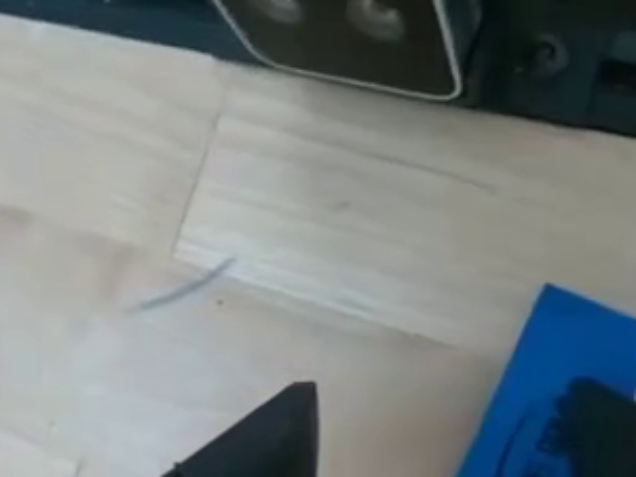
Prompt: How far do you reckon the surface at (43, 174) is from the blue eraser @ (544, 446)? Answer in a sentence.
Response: That's roughly 120mm.

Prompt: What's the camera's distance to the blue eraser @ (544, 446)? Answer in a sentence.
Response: It's roughly 109mm from the lens.

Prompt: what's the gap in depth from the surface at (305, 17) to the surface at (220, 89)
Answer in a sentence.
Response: It's 36mm deeper.

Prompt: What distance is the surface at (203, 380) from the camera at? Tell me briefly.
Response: 134mm.

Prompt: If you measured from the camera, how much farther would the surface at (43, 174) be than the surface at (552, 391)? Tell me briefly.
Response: Something like 48mm.

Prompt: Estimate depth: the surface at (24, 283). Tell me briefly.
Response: 154mm, roughly.

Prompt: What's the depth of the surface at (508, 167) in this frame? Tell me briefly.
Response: Maybe 122mm.

